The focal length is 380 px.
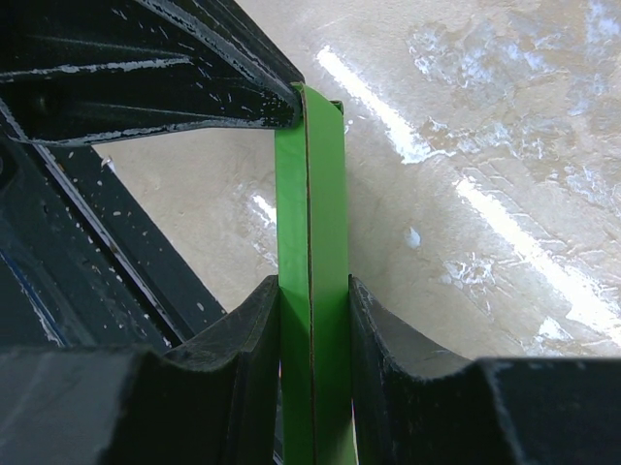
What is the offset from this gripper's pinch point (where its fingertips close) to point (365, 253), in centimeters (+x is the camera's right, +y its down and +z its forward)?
(2.7, -1.0, 5.6)

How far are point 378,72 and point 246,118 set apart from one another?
0.115 meters

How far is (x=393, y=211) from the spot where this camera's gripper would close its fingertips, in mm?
73

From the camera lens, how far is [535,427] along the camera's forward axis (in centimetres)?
3.0

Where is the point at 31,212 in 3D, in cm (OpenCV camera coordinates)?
(-20.2, -1.8, 26.6)

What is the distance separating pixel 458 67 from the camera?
0.636 ft

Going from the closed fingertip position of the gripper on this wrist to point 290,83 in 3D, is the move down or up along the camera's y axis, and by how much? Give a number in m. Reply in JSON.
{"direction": "up", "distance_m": 0.065}

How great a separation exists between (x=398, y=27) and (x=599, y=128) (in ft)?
0.364

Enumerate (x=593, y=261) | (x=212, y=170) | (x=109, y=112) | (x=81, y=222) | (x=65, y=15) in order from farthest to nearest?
(x=81, y=222)
(x=212, y=170)
(x=593, y=261)
(x=109, y=112)
(x=65, y=15)

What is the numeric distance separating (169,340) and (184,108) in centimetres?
16.6

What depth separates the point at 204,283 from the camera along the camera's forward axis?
0.756 ft

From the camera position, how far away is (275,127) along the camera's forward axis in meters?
0.123

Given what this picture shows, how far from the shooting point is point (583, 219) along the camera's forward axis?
0.177m

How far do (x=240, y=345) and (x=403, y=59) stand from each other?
7.07 inches

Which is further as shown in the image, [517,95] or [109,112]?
[517,95]

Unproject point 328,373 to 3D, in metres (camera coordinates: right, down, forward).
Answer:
(0.003, 0.041, 0.115)

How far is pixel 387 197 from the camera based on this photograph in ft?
0.663

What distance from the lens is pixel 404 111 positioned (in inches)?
7.91

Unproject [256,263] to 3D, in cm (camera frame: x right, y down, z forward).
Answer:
(-3.6, 1.4, 22.2)

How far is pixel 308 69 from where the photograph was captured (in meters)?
0.216

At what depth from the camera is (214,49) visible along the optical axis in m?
0.099

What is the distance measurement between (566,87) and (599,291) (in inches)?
3.83

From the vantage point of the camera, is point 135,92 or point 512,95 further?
point 512,95

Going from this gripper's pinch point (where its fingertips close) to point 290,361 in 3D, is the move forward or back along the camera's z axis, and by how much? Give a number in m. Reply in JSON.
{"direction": "back", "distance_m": 0.032}

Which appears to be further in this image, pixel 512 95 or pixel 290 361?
pixel 512 95

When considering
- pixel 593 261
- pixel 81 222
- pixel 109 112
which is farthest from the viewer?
pixel 81 222

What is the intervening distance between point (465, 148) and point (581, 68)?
6.3cm
